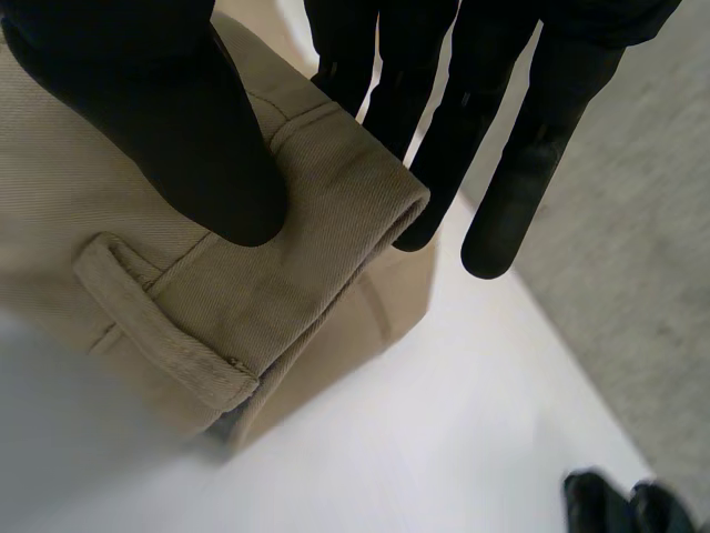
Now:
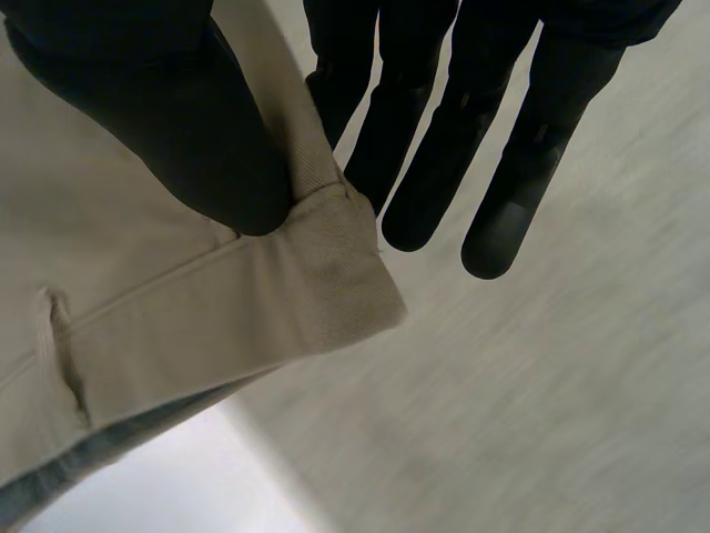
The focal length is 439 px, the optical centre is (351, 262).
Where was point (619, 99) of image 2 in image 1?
out of view
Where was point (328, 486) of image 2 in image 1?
[584, 298]
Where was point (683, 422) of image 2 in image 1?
out of view
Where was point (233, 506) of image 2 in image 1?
[498, 289]
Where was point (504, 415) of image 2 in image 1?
out of view
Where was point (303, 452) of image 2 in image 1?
[559, 258]
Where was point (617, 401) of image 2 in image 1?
out of view
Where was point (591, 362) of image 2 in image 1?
out of view
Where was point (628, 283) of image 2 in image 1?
out of view
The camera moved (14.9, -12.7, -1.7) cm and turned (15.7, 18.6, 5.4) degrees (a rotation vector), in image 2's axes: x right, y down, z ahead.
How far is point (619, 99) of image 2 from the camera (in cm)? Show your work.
Match in image 1: out of view, so can't triangulate
Depth by eye ≈ 54.9 cm
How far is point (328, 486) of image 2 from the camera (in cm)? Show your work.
Match in image 1: (584, 298)
Lens distortion: small
Corrected for the turn = (584, 298) rotated by (-15.7, -18.6, -5.4) degrees = (438, 400)
Shift in x = 438 − 328 = 110 px
Pixels from centre = 438 − 351 = 87 px
Depth = (focal length × move right − pixels from centre × move ahead) / shift = (439 × 14.9 − 87 × (-1.7)) / 110 = (6541.1 − (-147.9)) / 110 = 6689 / 110 = 60.8 cm
